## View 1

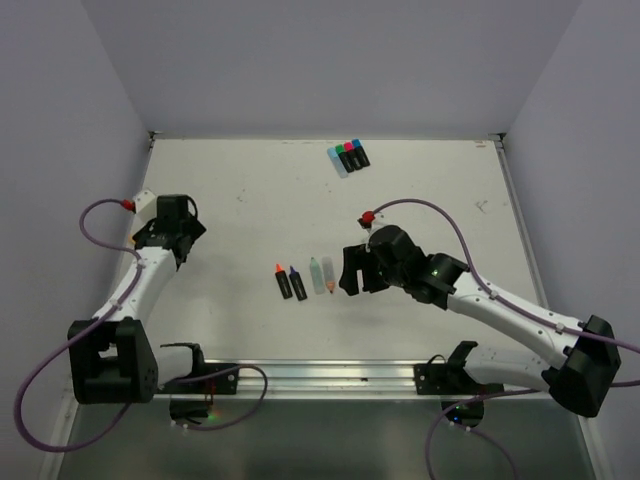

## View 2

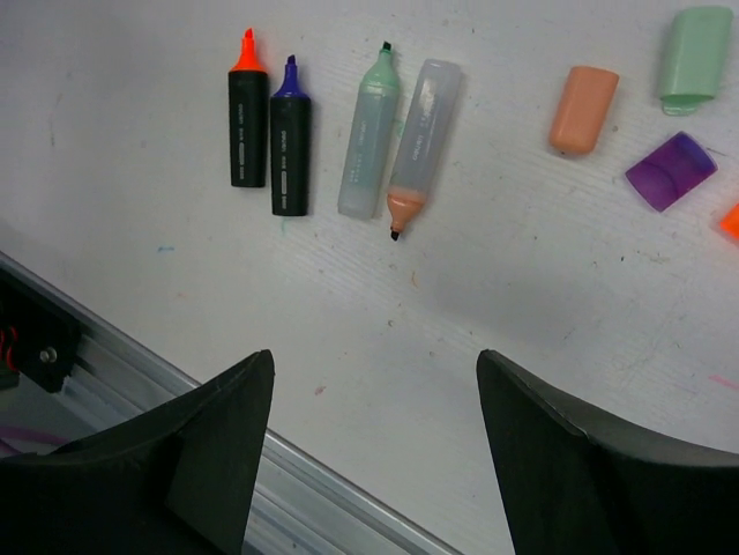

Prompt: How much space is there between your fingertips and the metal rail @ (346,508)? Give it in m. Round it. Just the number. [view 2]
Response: 0.21

